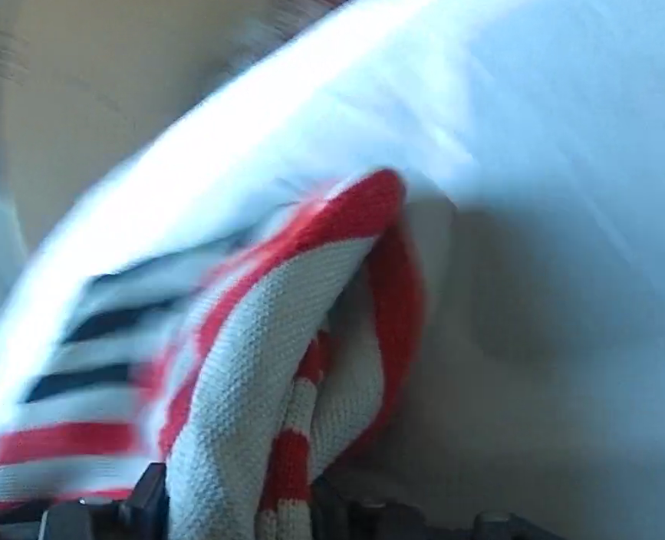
How far does the spot at pixel x=74, y=57 lie from the point of view of this shot?
[A] 76.0 cm
[B] 110.7 cm
Answer: B
From this vantage point, how far off is the spot at pixel x=225, y=439?
[A] 2.4 cm
[B] 9.8 cm
[C] 4.8 cm
Answer: B
How far does the spot at pixel x=77, y=199 lie from the point of view of this shot?
[A] 73.1 cm
[B] 105.0 cm
Answer: B
How far back from the spot at pixel x=651, y=295 is the spot at pixel x=374, y=29 along the optical axis?
[A] 20.5 cm
[B] 11.0 cm
Answer: A
From the spot at pixel x=658, y=396, how far is the spot at pixel x=74, y=57?
[A] 235.5 cm
[B] 436.2 cm
[C] 68.6 cm
[D] 127.1 cm
Answer: D
The spot at pixel x=658, y=396: less than 20 cm from camera?
[A] No
[B] Yes
Answer: B
What's the camera depth reading for the spot at pixel x=623, y=136?
[A] 18.5 cm
[B] 10.2 cm
Answer: A
